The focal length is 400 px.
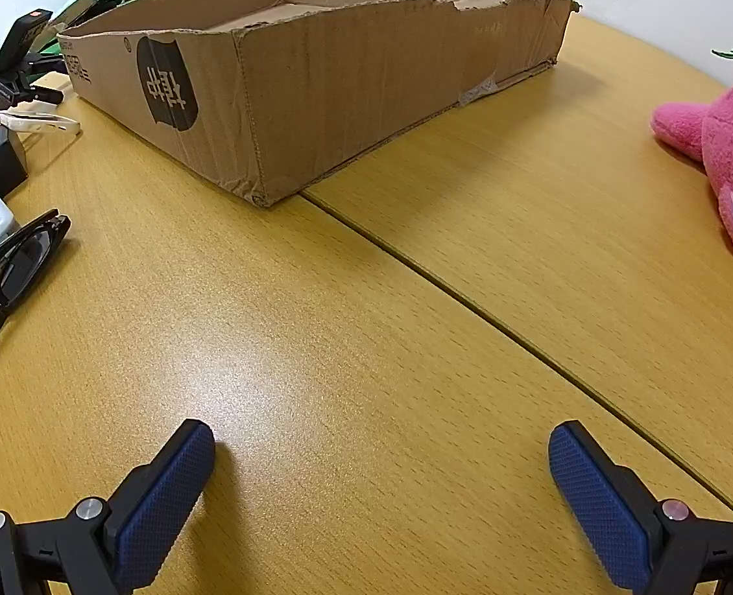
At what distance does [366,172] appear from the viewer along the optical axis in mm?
189

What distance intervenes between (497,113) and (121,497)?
0.269 m

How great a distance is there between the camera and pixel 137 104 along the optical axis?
0.664ft

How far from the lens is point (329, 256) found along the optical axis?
0.154m

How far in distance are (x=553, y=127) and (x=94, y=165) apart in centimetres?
31.3

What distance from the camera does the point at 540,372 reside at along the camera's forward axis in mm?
119

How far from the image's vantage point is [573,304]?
135 millimetres

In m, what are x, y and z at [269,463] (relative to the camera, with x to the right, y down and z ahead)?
(-0.029, 0.048, 0.107)

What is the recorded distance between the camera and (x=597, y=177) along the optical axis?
0.187 meters

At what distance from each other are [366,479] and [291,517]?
24 mm

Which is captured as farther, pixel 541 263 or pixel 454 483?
pixel 541 263

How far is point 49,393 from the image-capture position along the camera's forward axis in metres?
0.120

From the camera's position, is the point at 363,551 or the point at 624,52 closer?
the point at 363,551

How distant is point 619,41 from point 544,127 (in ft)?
1.515

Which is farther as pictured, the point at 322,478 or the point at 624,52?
the point at 624,52

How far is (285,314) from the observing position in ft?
0.452

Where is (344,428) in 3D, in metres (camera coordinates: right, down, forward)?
(-0.007, 0.038, 0.112)
